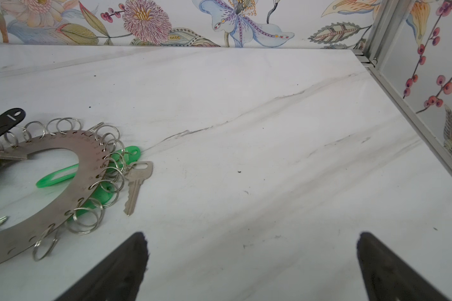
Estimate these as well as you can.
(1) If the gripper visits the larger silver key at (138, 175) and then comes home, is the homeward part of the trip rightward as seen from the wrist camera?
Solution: Yes.
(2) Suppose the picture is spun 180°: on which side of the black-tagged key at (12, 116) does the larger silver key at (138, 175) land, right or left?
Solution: Left.
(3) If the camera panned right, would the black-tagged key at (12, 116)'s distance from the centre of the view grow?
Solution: Yes.
